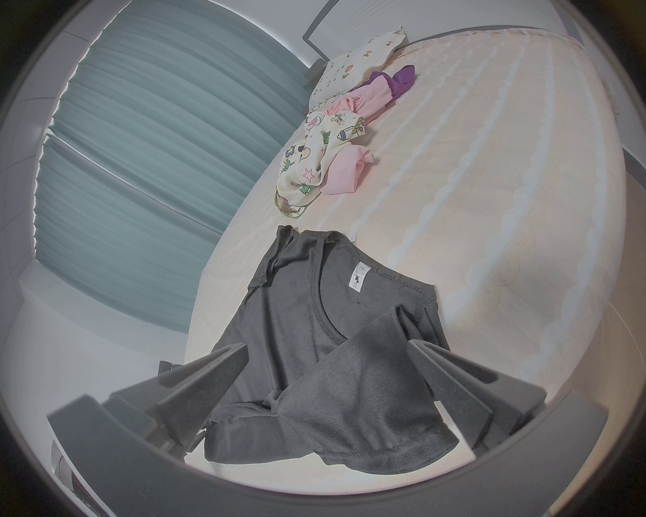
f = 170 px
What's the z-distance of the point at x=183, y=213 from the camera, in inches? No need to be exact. Approximately 51 in.
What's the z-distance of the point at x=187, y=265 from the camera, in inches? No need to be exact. Approximately 62 in.
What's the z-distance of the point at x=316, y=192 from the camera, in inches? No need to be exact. Approximately 13 in.
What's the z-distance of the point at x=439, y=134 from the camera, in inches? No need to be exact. Approximately 7 in.
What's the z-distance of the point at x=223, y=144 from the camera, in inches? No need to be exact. Approximately 46 in.
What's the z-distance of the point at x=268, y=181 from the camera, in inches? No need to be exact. Approximately 32 in.
